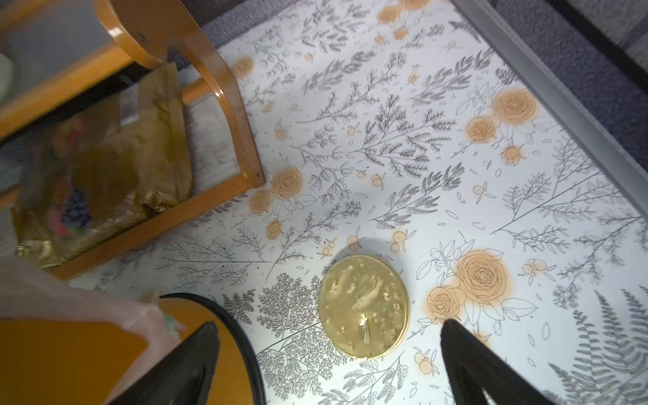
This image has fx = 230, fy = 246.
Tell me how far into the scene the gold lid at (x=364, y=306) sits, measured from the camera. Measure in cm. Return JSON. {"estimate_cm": 21.7}
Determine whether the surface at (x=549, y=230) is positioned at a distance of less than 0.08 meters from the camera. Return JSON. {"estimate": false}
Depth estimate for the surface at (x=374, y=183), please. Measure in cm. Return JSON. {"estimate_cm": 25.4}
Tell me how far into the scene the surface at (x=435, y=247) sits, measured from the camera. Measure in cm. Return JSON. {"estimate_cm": 22.2}
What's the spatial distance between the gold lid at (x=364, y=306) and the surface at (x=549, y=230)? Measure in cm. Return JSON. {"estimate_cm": 18.0}
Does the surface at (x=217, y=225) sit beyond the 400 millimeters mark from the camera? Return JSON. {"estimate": false}
